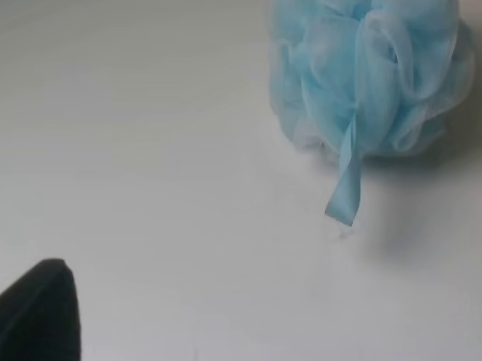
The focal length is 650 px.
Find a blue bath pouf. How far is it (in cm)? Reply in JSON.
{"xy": [369, 55], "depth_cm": 38.1}
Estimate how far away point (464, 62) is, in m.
0.404
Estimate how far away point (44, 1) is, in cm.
56.5
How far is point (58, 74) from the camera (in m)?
0.511
